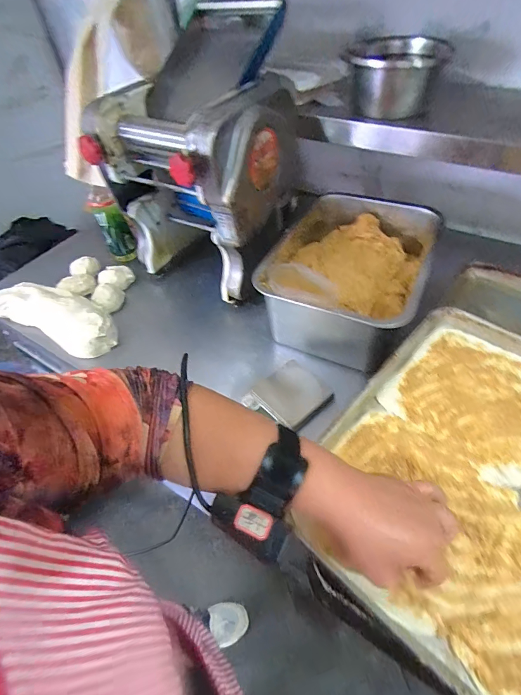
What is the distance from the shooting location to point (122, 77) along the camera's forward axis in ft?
2.279

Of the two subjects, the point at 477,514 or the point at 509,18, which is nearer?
the point at 477,514

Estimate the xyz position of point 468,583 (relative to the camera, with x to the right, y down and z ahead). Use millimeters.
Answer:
(200, 227, 353)

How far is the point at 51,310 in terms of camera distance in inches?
30.07

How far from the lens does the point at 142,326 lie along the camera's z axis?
809 mm

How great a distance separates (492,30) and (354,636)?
1.453m

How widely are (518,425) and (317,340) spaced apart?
12.93 inches

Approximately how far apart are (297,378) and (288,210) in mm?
378

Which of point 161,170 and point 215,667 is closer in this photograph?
point 215,667

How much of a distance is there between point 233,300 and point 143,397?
1.635 ft

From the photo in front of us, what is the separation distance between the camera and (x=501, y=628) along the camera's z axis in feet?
1.078

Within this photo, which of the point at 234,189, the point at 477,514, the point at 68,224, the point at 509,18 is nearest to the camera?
the point at 477,514

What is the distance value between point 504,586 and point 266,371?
1.426ft

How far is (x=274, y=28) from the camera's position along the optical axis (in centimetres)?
64.9

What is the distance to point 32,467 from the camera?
225mm

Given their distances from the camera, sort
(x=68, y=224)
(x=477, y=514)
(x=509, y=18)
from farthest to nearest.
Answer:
(x=68, y=224) → (x=509, y=18) → (x=477, y=514)

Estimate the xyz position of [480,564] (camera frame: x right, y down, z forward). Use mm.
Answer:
(217, 215, 362)

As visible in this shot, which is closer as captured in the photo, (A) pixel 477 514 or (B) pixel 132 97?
(A) pixel 477 514

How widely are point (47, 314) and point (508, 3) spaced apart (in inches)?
41.42

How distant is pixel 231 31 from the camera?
0.706 metres

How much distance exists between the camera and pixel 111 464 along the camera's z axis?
277 mm

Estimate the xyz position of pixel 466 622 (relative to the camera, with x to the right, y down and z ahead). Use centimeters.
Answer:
(18.8, 25.0, 33.4)

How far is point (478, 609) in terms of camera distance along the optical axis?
0.339 meters
